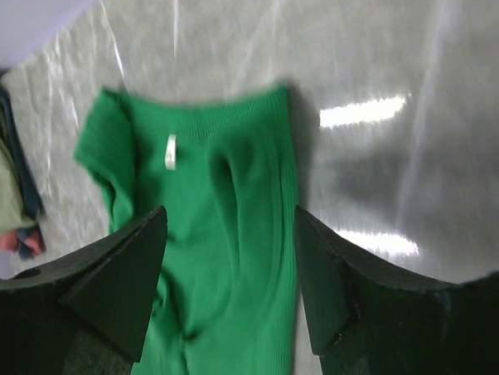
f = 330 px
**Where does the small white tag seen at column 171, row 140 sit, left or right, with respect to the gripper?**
For the small white tag seen at column 171, row 140, it's left.

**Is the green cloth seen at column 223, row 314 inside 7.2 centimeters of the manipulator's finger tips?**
no

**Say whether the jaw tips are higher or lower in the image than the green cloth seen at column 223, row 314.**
The jaw tips are higher in the image.

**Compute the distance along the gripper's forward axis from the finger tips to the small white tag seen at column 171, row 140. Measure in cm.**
Roughly 7.9 centimeters.

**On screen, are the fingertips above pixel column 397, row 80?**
No.

